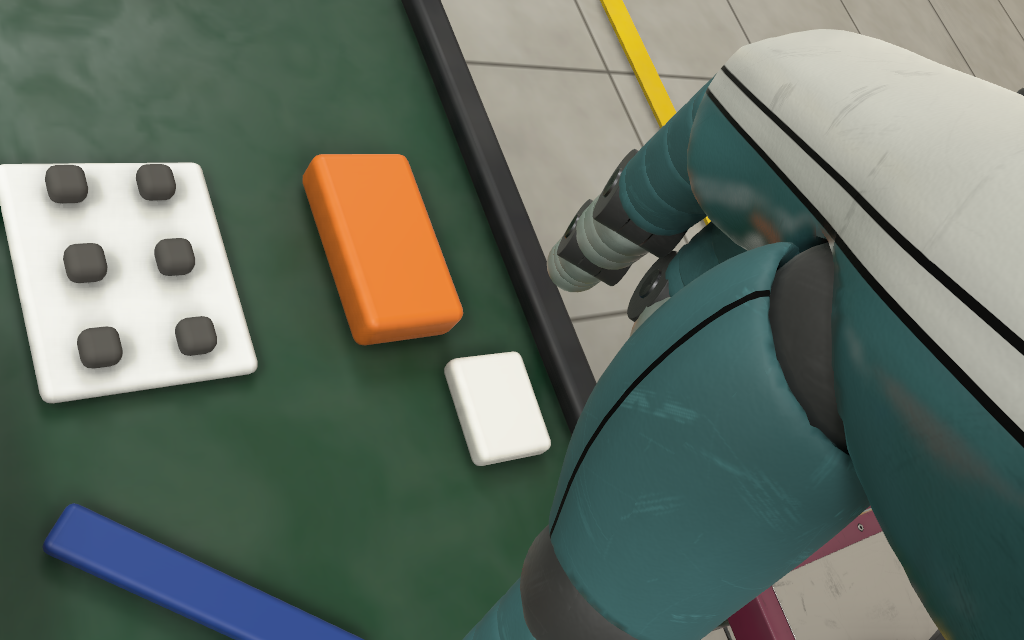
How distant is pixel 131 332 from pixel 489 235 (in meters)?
0.190

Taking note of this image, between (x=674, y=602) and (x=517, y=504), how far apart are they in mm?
316

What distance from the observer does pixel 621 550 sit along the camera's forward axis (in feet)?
0.327

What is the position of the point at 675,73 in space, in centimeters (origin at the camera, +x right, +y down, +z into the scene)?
(40.6, -61.2, 229.2)

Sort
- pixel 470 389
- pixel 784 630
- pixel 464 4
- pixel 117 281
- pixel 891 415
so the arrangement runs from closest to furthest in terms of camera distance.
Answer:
pixel 891 415 → pixel 117 281 → pixel 470 389 → pixel 784 630 → pixel 464 4

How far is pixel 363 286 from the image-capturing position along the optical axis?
1.299ft

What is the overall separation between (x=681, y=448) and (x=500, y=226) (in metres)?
0.381

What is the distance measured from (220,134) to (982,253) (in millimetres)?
398

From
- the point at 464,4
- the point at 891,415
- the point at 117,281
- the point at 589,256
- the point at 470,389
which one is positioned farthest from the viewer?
the point at 464,4

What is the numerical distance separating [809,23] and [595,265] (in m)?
2.869

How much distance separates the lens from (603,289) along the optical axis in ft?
5.960

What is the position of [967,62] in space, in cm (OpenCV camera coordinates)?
(161.5, -91.3, 327.1)

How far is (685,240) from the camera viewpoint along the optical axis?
2015 mm

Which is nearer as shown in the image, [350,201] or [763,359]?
[763,359]

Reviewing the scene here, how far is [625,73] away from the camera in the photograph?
7.166 feet

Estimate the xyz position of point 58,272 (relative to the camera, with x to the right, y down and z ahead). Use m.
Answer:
(-0.170, -0.018, 0.345)

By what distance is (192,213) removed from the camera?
0.385m

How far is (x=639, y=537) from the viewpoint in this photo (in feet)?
0.320

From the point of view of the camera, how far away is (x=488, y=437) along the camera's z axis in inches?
15.94

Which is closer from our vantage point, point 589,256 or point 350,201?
point 589,256

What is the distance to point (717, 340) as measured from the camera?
9.0 cm

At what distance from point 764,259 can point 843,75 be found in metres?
0.027

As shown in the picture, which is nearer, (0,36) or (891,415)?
(891,415)
